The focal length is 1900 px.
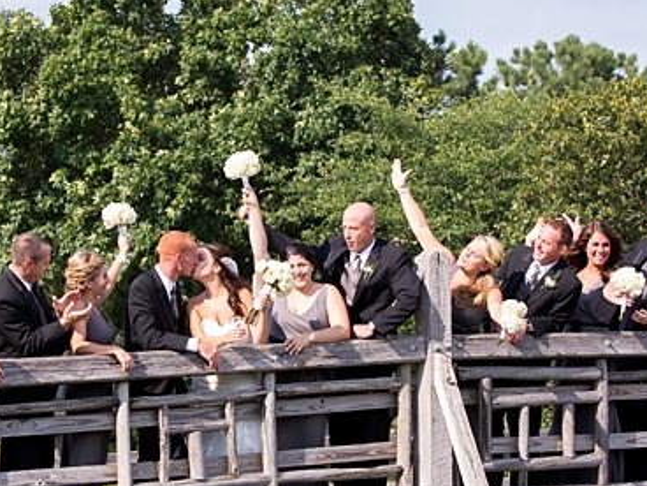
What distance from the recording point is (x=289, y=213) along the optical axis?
121 ft

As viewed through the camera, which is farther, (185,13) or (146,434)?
(185,13)

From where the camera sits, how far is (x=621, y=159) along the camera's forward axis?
29663 millimetres

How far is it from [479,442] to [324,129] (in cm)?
2690

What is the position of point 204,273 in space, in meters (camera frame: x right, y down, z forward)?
(-0.66, 0.17, 10.60)

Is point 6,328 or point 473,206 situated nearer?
point 6,328

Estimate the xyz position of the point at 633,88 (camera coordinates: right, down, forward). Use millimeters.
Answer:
(4976, -2471, 30911)

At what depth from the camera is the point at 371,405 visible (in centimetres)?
1097

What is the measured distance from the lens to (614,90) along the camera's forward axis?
30.7m

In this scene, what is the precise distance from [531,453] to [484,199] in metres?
23.4

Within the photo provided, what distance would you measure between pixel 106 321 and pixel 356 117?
27.8m

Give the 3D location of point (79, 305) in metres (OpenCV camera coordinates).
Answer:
(-1.32, 0.34, 10.24)

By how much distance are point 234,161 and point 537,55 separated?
53.4 m

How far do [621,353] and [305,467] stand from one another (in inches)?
90.3

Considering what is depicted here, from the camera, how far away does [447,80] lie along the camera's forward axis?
60.7m

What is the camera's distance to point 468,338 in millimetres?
11275

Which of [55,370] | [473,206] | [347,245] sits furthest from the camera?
[473,206]

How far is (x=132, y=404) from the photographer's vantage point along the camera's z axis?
10.1 metres

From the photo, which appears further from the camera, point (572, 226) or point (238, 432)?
point (572, 226)

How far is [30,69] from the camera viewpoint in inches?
1613

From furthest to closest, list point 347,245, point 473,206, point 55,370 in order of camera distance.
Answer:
1. point 473,206
2. point 347,245
3. point 55,370

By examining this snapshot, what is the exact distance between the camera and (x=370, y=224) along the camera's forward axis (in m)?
11.2

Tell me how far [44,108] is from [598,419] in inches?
1122
